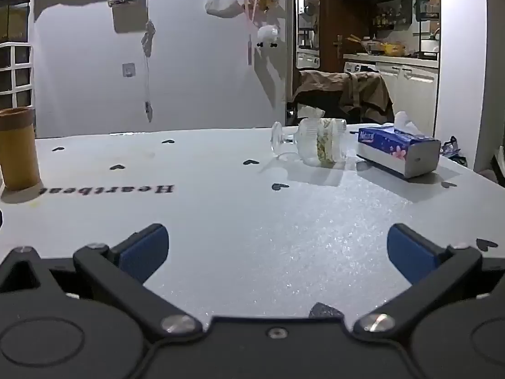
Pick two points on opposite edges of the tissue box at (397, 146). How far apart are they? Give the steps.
True size ~ 6.3 cm
Endpoints: (392, 170), (402, 131)
Size in pixels = sqrt((402 - 392)**2 + (170 - 131)**2) = 40 px
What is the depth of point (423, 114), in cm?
218.1
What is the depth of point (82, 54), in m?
1.224
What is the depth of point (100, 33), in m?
1.220
